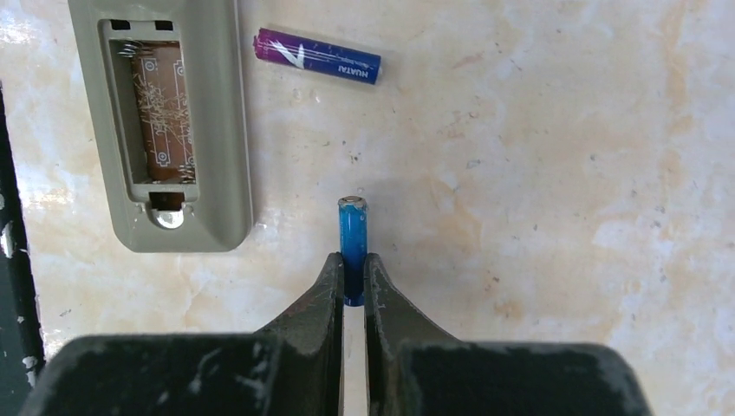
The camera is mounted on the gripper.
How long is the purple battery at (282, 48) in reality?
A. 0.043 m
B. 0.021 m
A. 0.043 m

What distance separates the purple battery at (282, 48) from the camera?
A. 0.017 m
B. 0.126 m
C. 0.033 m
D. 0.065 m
B. 0.126 m

